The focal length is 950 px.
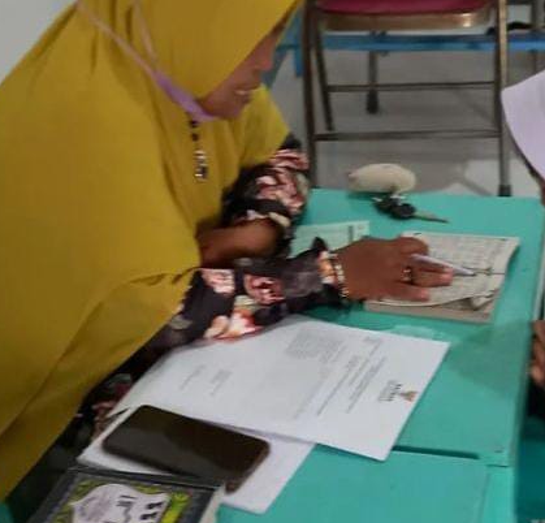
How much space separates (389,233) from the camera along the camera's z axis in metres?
1.45

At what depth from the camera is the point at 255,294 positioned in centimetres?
123

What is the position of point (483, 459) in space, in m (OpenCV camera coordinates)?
(0.22, 0.20, 0.97)

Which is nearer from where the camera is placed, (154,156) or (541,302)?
(154,156)

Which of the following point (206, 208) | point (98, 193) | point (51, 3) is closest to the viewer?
point (98, 193)

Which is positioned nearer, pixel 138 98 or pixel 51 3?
pixel 138 98

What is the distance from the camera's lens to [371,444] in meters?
0.99

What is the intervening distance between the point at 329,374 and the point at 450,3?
1397 mm

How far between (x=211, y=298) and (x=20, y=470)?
0.40 meters

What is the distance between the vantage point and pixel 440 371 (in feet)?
3.66

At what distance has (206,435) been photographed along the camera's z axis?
1.00m

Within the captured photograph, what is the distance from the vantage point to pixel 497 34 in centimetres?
231

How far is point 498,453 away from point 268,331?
1.21 ft

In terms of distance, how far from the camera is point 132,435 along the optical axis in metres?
1.01

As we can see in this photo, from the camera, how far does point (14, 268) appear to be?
4.24ft

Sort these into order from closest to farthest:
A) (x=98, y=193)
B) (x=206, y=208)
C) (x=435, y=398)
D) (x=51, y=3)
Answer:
(x=435, y=398) < (x=98, y=193) < (x=206, y=208) < (x=51, y=3)

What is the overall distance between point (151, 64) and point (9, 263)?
0.35 metres

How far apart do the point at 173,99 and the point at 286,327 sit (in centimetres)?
43

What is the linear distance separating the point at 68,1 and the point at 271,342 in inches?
72.3

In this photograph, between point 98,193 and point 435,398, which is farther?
point 98,193

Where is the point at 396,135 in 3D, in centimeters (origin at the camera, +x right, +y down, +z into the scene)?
(33, -33, 253)

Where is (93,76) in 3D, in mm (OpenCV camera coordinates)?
(-251, -260, 1352)

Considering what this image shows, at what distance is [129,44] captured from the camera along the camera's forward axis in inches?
54.8
